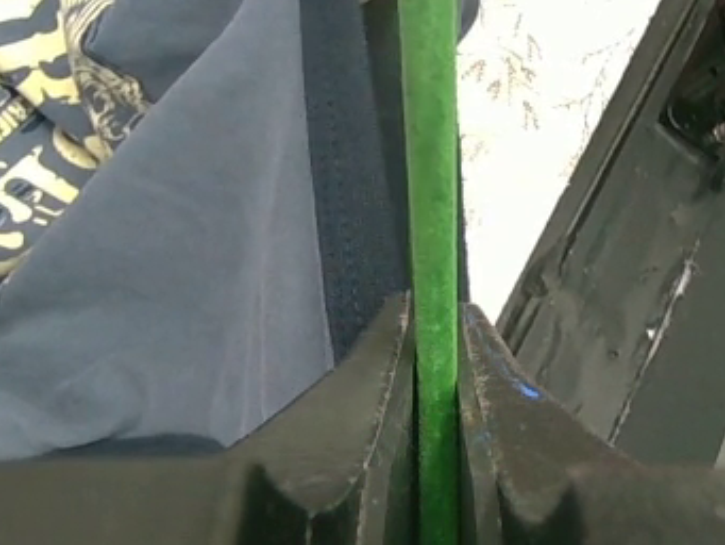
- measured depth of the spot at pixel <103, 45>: 27.9 centimetres.
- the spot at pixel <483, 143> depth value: 41.9 centimetres.
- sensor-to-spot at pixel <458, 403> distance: 10.2 centimetres.
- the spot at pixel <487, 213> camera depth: 41.0 centimetres.
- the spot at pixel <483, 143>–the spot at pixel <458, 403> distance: 33.1 centimetres.
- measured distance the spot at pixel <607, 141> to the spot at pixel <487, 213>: 8.8 centimetres.
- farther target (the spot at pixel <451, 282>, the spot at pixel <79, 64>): The spot at pixel <79, 64>.
